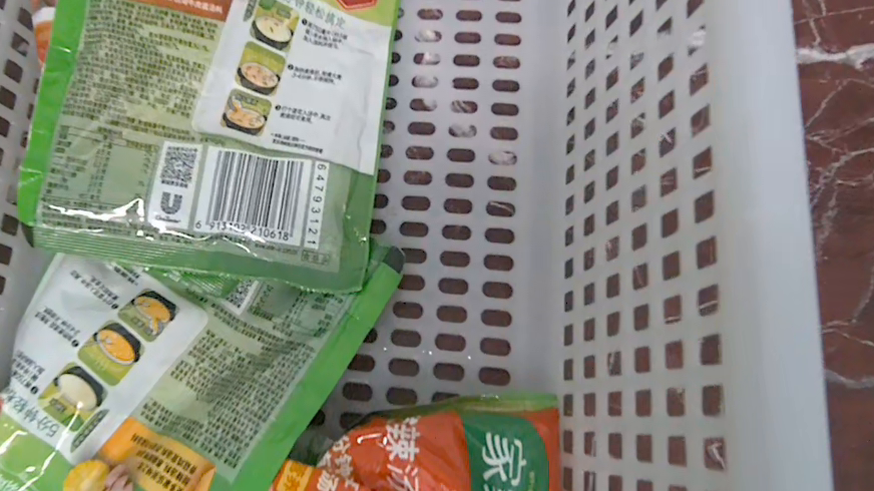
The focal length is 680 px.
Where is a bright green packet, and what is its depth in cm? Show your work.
Pixel: (199, 159)
Edge pixels: (52, 30), (385, 97)
Size in pixels = √((385 - 52)² + (97 - 30)²) = 340 px
Actual size ≈ 12.4 cm
Depth = focal length × actual size / size in pixels = 680 × 12.4 / 340 = 24.8 cm
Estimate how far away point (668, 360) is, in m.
0.167
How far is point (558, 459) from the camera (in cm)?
20.3
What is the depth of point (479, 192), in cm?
25.4
